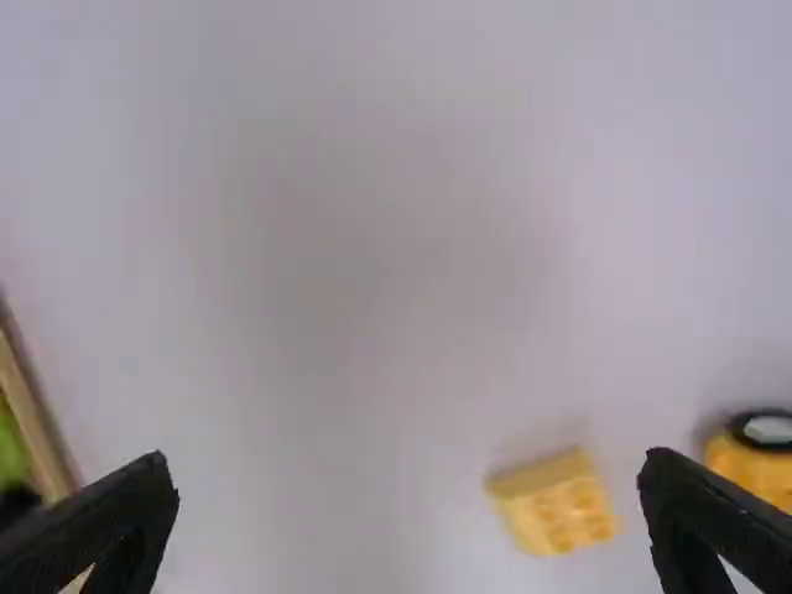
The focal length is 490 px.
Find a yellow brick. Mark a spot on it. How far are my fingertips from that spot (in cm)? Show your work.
Where the fingertips would meet: pixel (409, 477), depth ~ 9.5 cm
Yellow brick: pixel (553, 501), depth ~ 19.7 cm
Forward = object depth - fingertip depth = 19.7 - 9.5 = 10.2 cm
Right of the fingertips ~ 6.0 cm
Down from the fingertips ~ 4.7 cm
Distance = sqrt(forward**2 + right**2 + down**2) = sqrt(10.2**2 + 6.0**2 + 4.7**2) = 12.7 cm
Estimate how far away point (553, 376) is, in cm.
20.4
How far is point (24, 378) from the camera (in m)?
0.240
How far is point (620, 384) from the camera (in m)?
0.201
